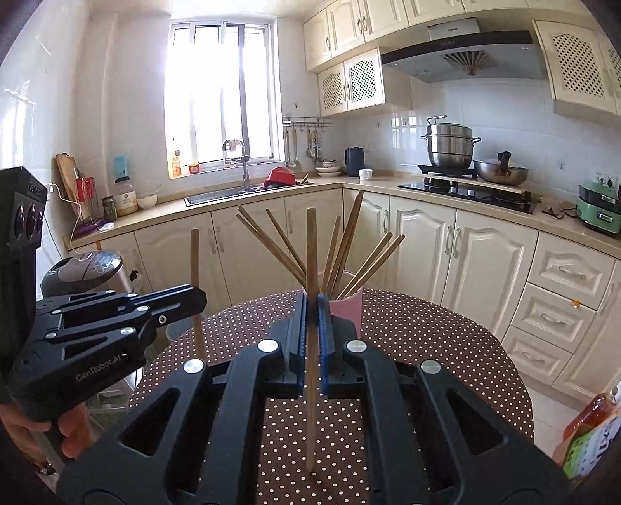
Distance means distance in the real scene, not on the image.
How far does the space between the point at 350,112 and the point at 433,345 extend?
76.00 inches

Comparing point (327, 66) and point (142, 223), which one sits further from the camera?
point (327, 66)

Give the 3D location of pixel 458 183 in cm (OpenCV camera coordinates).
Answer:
(76.5, -28.9, 105.2)

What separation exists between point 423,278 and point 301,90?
1806 millimetres

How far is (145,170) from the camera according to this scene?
132.9 cm

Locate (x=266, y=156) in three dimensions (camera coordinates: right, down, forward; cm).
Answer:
(-38.6, -71.8, 195.6)

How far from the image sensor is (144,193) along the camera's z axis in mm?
1359

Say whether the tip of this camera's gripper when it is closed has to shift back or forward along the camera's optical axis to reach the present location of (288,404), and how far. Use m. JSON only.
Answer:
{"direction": "forward", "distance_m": 0.118}

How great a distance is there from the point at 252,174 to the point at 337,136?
0.907m

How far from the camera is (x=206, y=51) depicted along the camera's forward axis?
137.5cm

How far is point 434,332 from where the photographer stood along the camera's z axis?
0.337 metres

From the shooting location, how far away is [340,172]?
200.7 centimetres

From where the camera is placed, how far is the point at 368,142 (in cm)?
203.1

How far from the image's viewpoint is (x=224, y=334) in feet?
1.247

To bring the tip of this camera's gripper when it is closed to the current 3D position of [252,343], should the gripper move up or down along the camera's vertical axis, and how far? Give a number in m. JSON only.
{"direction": "down", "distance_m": 0.135}

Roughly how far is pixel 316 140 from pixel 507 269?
1.822 metres

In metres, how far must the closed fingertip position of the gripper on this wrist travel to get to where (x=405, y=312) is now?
0.334

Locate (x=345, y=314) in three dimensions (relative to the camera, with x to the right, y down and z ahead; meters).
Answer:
(0.044, 0.096, 0.296)

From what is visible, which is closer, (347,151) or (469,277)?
(469,277)

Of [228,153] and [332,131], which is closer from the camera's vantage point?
[228,153]

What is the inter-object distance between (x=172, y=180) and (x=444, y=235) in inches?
68.55

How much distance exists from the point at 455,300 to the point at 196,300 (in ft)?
4.048

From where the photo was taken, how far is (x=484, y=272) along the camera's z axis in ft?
2.838

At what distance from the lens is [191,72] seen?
4.496 ft

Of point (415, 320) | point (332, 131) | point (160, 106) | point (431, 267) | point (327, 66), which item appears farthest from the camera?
point (332, 131)

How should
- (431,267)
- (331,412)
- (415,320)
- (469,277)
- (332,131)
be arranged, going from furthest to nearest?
(332,131)
(431,267)
(469,277)
(415,320)
(331,412)

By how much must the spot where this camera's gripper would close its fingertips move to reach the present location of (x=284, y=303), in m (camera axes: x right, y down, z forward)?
(-0.055, 0.092, 0.338)
